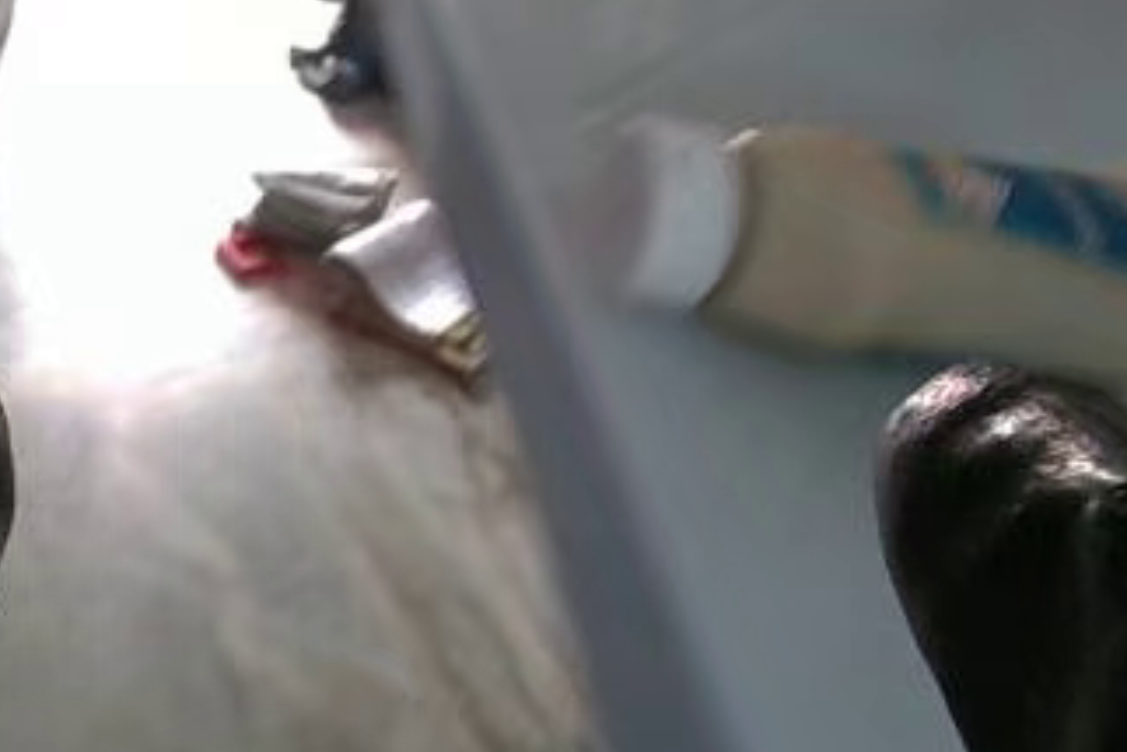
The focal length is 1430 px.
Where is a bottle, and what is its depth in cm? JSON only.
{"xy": [792, 232], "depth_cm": 31.7}
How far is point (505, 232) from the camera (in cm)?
38.0
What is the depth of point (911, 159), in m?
0.33
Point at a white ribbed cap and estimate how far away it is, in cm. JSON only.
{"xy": [670, 180], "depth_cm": 31.5}
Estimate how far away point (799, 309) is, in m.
0.32
